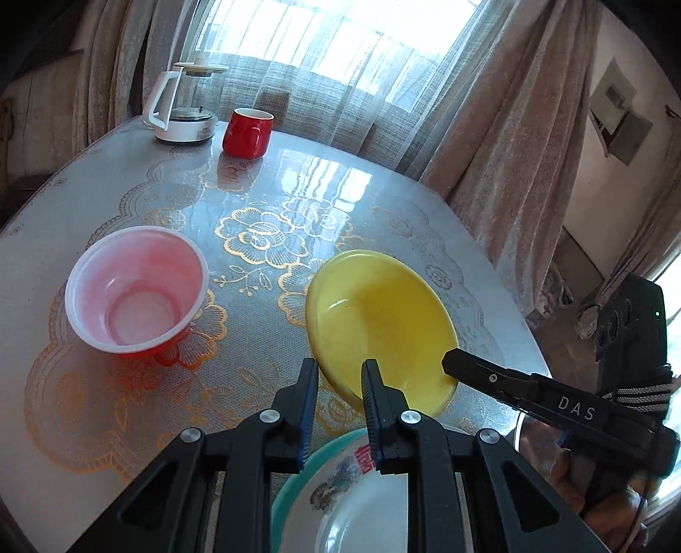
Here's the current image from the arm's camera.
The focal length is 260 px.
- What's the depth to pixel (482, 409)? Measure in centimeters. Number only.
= 26.7
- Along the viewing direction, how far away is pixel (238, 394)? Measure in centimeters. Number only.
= 18.0
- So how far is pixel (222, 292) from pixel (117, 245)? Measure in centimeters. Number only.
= 11.2
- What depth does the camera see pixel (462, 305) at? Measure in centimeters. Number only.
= 39.2
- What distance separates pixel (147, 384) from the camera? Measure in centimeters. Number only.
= 14.9
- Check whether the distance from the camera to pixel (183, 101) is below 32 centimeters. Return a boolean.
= False
